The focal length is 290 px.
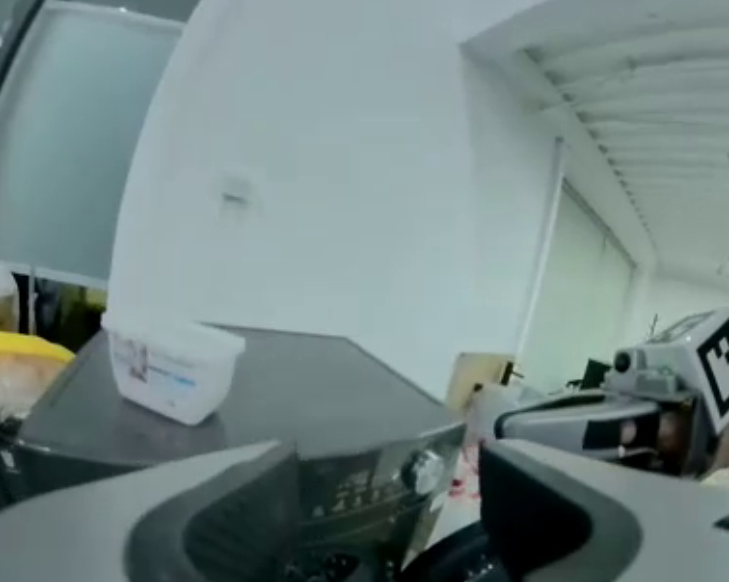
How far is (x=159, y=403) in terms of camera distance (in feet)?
0.921

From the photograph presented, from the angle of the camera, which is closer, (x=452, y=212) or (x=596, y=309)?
(x=452, y=212)

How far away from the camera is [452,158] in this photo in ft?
4.560

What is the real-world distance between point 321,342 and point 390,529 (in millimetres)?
475

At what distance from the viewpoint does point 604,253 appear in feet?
9.594

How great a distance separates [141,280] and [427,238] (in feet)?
3.983

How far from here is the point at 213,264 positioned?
99.4cm

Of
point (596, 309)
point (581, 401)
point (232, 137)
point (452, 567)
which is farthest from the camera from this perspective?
point (596, 309)

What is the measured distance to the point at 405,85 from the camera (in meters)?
1.189

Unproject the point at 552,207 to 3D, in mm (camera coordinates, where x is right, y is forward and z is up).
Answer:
(1394, 1880, 647)

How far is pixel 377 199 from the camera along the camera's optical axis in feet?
4.066

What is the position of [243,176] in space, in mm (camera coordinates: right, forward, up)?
(-435, 981, 412)

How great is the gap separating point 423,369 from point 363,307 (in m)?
0.545

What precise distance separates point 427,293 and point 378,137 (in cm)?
78.4

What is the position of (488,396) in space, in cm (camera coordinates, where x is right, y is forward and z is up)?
(78.2, 166.5, -66.8)

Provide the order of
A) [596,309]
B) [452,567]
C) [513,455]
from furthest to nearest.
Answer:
[596,309], [452,567], [513,455]

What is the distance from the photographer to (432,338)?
154.3cm

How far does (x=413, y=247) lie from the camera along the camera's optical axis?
4.508ft

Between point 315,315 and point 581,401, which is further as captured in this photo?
point 315,315

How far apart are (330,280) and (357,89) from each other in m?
0.818

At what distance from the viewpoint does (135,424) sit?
253 millimetres

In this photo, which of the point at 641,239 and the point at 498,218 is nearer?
the point at 498,218

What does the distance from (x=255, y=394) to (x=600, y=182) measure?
3.335m
